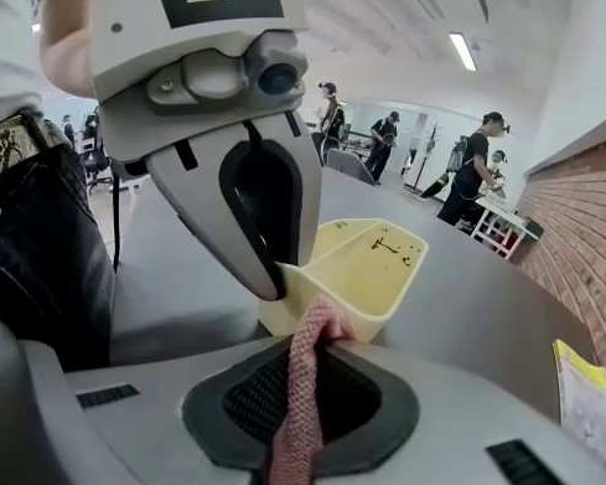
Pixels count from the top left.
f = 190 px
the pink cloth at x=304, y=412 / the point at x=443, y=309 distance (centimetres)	27
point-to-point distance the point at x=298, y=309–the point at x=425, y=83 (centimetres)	609
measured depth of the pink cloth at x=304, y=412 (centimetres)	6
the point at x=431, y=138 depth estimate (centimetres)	380
